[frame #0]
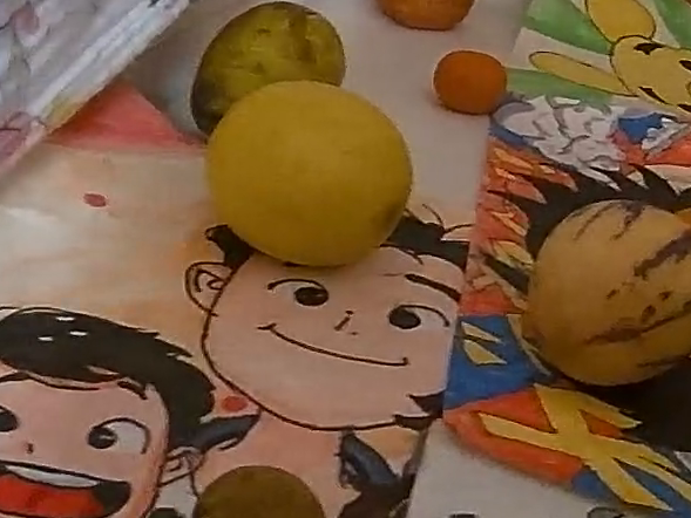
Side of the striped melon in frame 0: right.
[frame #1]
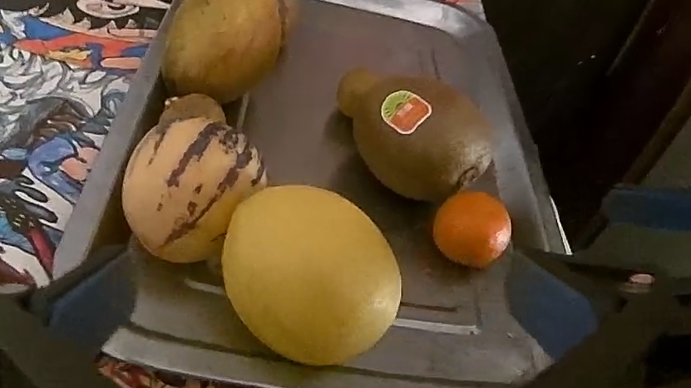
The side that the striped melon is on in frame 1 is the left.
